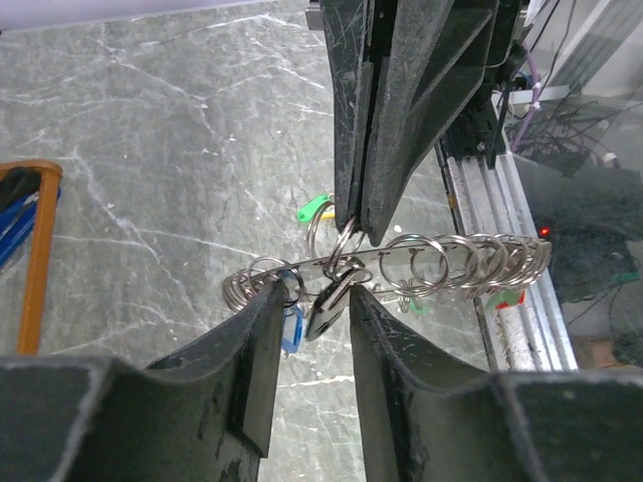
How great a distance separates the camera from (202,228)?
1.692 feet

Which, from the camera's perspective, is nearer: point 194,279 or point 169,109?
point 194,279

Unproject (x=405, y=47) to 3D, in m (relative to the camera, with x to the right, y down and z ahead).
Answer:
(0.020, -0.047, 0.094)

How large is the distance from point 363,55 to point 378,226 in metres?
0.045

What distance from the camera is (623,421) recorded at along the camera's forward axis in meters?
0.032

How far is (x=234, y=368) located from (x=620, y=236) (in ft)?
3.446

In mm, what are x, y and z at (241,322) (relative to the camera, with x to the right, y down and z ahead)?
(-23, 23, 115)

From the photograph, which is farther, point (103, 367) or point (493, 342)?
point (493, 342)

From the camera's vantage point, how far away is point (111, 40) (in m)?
0.630

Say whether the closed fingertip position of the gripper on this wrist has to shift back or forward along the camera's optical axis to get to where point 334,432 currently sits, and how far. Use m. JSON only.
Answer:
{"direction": "forward", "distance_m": 0.281}

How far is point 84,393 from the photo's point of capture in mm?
39

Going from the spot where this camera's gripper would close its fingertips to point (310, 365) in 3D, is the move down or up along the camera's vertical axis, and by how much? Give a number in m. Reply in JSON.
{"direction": "down", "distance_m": 0.122}

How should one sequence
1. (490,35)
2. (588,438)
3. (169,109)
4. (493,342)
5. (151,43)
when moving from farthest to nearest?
(151,43) > (169,109) > (493,342) > (490,35) > (588,438)

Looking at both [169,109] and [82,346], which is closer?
[82,346]

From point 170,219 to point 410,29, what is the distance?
0.483 metres

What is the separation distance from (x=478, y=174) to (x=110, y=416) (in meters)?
0.551

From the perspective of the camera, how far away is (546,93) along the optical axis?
994 mm

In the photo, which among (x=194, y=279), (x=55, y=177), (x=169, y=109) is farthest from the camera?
(x=169, y=109)

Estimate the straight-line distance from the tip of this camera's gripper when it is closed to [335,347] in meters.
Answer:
0.327

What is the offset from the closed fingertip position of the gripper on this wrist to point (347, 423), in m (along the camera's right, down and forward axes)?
(0.028, 0.180, 0.284)

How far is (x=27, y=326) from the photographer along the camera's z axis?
17.93 inches

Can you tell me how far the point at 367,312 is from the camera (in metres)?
0.125

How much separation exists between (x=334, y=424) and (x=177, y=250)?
0.286 metres

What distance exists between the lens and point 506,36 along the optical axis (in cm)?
13.3

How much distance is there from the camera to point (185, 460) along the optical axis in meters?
0.062

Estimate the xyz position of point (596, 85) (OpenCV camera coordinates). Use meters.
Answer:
(0.694, -0.397, 0.979)

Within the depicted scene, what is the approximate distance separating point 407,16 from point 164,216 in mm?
489
